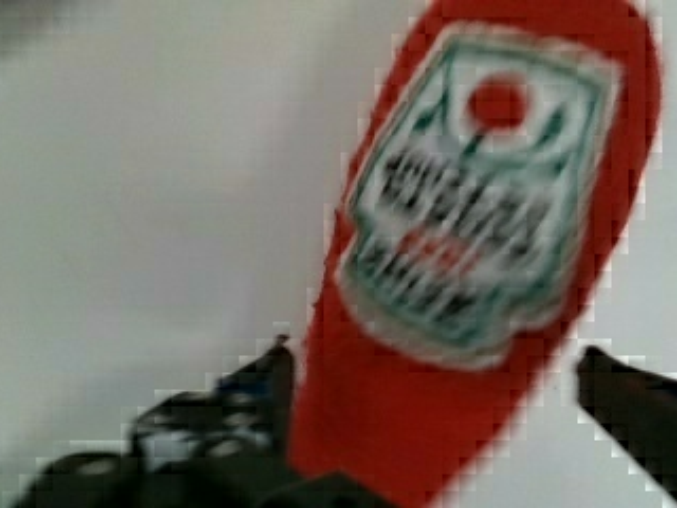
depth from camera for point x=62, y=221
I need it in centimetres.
about 18.8 centimetres
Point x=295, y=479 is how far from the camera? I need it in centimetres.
about 9.3 centimetres
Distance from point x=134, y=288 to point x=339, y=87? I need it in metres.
about 0.085 metres
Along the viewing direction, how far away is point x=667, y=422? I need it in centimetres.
about 13.5 centimetres
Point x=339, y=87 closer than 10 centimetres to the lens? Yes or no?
no
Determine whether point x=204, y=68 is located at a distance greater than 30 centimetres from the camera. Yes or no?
no
